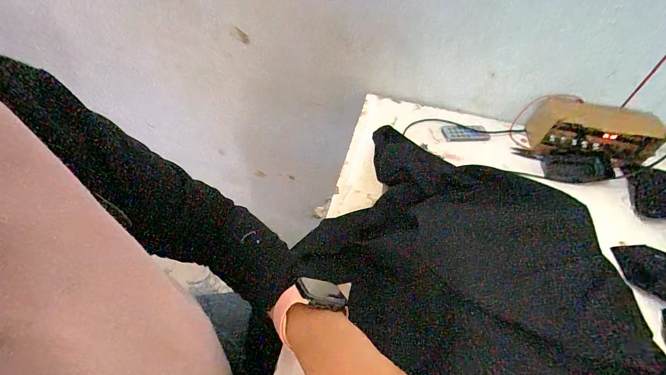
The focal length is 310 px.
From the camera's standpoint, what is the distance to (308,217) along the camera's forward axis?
489mm

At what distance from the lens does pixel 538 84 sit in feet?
1.857

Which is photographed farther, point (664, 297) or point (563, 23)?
point (563, 23)

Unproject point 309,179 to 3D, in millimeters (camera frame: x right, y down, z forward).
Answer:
(-36, -12, 492)

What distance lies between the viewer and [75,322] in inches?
5.60

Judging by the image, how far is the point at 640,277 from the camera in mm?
399

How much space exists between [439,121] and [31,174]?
0.568m

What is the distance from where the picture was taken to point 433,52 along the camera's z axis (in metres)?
0.474

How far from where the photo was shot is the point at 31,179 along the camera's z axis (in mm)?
132

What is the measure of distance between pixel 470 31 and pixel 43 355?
512 millimetres

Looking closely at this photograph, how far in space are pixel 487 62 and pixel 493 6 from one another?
0.156 m

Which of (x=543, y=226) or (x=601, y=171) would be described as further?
(x=601, y=171)

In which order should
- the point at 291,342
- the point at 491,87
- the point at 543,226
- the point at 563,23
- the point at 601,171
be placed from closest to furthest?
the point at 291,342 → the point at 543,226 → the point at 563,23 → the point at 601,171 → the point at 491,87

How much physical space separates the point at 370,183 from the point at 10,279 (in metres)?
0.403

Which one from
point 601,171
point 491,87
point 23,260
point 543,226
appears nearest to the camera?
point 23,260

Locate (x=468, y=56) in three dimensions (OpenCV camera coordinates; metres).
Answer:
(0.214, -0.207, 0.496)

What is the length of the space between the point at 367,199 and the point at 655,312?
36.5 centimetres

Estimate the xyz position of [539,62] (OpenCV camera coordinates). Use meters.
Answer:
(0.344, -0.208, 0.525)

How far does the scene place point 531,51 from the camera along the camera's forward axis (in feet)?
1.639

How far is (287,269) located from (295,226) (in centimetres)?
16.4

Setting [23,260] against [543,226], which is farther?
[543,226]

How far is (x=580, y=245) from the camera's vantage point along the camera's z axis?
32.8 centimetres

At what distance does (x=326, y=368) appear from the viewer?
23.1cm
